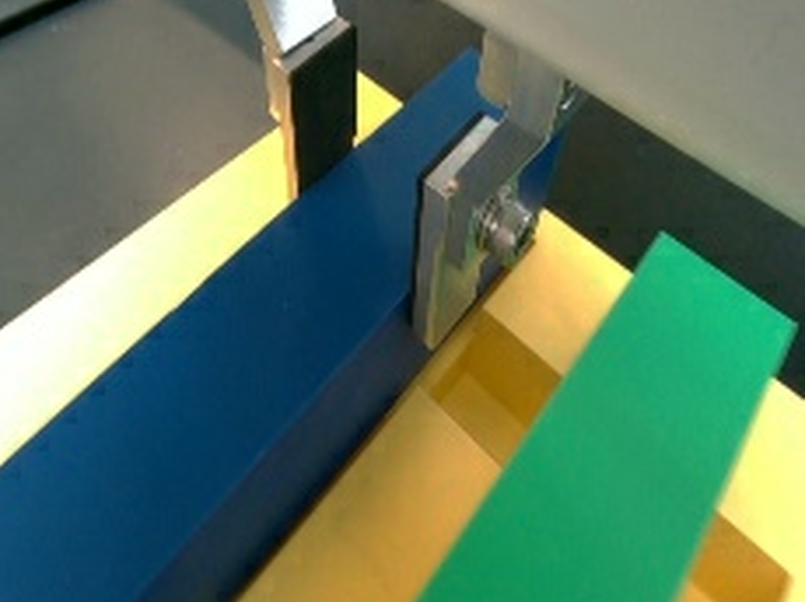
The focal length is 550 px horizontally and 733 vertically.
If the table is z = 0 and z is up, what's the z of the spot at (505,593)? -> roughly 8.1 cm
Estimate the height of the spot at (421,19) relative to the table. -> roughly 3.6 cm
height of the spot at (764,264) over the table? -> roughly 3.7 cm
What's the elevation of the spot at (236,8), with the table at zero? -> roughly 0.0 cm
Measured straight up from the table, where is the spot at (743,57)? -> roughly 15.7 cm
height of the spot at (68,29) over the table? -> roughly 0.0 cm
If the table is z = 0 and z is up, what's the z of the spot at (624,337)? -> roughly 8.2 cm
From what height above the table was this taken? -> roughly 18.3 cm
